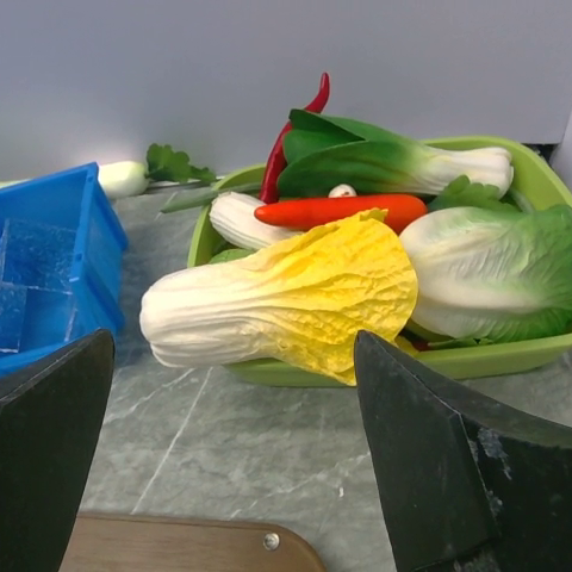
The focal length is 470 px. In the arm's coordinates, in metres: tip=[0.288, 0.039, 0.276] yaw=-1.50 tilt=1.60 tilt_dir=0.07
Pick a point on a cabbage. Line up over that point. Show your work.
Cabbage: at (503, 274)
Spot straight below the gripper: (323, 546)
Error right in the image: about 0.149 m
Error up in the image: about 0.131 m
Image right, in the arm's axes = (cos(yaw), sin(yaw)) = (cos(-1.50), sin(-1.50)) = (0.071, -0.997)
Image up, in the arm's axes = (-sin(yaw), cos(yaw)) = (0.997, 0.071)
Move = error right * image right + error up * image up = 0.149 * (0.071, -0.997) + 0.131 * (0.997, 0.071) = (0.141, -0.139) m
Target = tip + move = (0.288, 0.039) + (0.141, -0.139) = (0.429, -0.100) m
Distance to move = sqrt(0.141^2 + (-0.139)^2) = 0.198 m
Lined up already (within 0.02 m)? 0.198 >= 0.02, so no
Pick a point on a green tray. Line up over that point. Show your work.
Green tray: at (538, 181)
Spot straight below the gripper: (323, 546)
Error right in the image: about 0.248 m
Error up in the image: about 0.300 m
Image right, in the arm's axes = (cos(yaw), sin(yaw)) = (cos(-1.50), sin(-1.50)) = (0.071, -0.997)
Image up, in the arm's axes = (-sin(yaw), cos(yaw)) = (0.997, 0.071)
Move = error right * image right + error up * image up = 0.248 * (0.071, -0.997) + 0.300 * (0.997, 0.071) = (0.317, -0.226) m
Target = tip + move = (0.288, 0.039) + (0.317, -0.226) = (0.605, -0.187) m
Distance to move = sqrt(0.317^2 + (-0.226)^2) = 0.389 m
Lined up already (within 0.02 m)? 0.389 >= 0.02, so no
